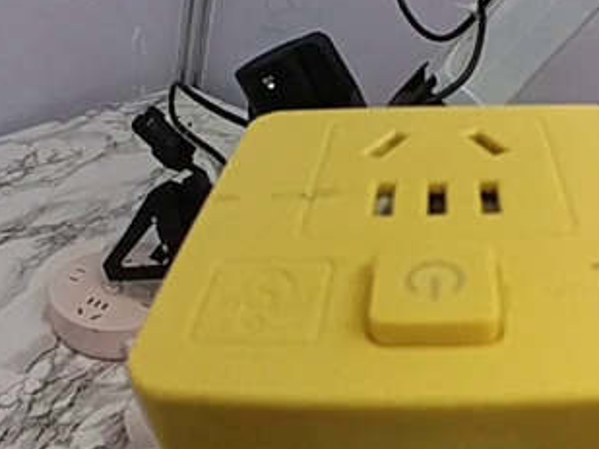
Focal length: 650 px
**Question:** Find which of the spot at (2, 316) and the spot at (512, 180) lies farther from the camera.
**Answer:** spot at (2, 316)

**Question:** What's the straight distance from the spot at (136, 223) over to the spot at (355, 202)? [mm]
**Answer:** 408

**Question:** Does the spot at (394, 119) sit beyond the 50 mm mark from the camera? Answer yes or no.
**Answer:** yes

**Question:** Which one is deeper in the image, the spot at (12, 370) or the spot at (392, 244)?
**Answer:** spot at (12, 370)

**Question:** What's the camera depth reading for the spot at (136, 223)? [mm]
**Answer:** 466

